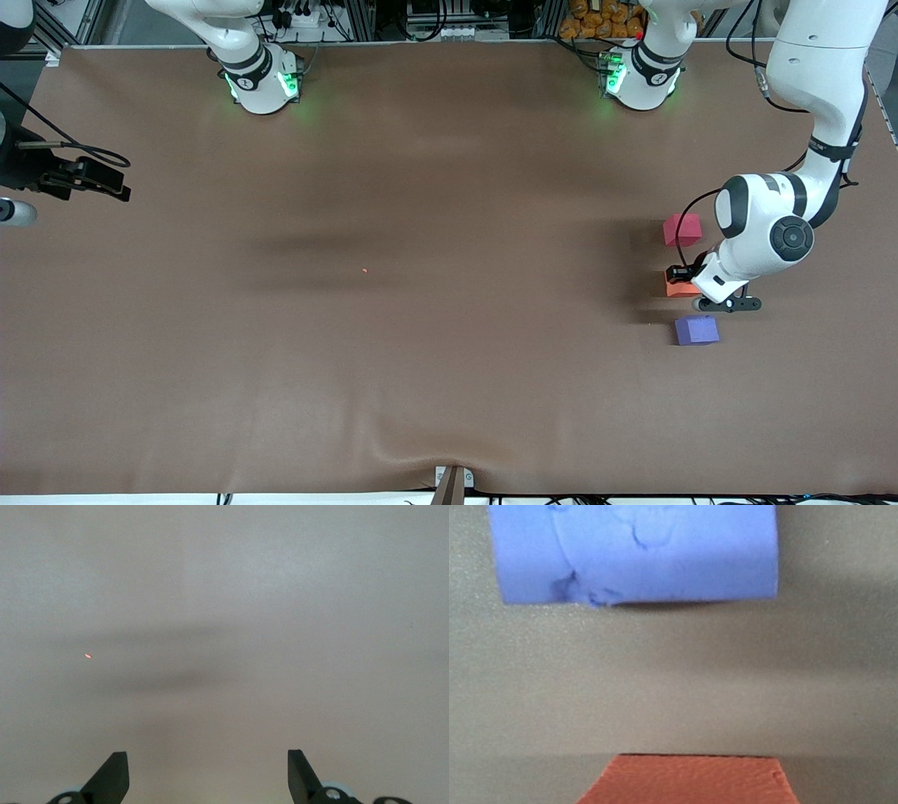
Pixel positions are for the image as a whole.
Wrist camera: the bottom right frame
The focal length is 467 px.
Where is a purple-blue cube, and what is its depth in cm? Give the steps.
Position in the image: (625, 507)
Edges: (489, 515), (776, 515)
Size in pixels = 776 - 489 = 287 px
True size ~ 6.0 cm
Depth = focal length * true size / size in pixels = 467 * 6.0 / 287 = 9.8 cm
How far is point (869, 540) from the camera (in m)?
0.15
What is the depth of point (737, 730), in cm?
17.2
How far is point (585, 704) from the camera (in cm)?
17.0
